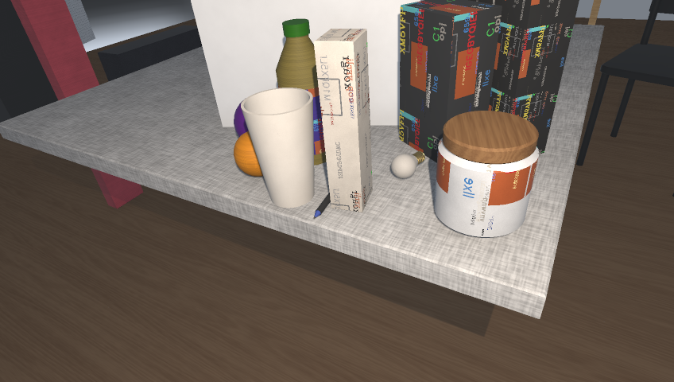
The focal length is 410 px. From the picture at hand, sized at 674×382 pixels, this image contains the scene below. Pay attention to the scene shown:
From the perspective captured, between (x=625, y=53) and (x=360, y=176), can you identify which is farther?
(x=625, y=53)

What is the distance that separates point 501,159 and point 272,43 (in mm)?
364

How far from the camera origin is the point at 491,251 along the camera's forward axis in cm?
37.8

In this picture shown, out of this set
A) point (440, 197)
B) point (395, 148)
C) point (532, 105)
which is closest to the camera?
point (440, 197)

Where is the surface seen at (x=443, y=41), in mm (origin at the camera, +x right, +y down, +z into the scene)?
(111, -156, 433)

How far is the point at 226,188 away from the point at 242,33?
0.723 ft

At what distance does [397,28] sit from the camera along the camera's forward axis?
0.534m

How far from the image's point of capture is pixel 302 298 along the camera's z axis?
1384 millimetres

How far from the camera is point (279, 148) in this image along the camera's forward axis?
409 mm

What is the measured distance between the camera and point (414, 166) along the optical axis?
475 mm

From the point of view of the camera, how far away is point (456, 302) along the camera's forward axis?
132.1 cm

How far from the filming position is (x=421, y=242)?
395 millimetres

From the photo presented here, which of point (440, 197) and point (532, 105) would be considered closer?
point (440, 197)

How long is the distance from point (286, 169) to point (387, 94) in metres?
0.232

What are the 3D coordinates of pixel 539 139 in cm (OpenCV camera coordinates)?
(24.3, -6.1, 49.7)

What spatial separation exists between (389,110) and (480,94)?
15.1 cm

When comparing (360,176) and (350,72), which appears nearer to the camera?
(350,72)

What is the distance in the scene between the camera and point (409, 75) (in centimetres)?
50.3

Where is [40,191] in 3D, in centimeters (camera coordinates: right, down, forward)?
(-151.0, 0.2, 210.7)

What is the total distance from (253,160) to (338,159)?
122 mm

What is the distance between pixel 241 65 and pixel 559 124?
0.453 m

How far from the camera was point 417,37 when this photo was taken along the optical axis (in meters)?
0.466

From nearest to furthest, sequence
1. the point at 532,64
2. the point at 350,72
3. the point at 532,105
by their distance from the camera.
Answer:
the point at 350,72
the point at 532,64
the point at 532,105
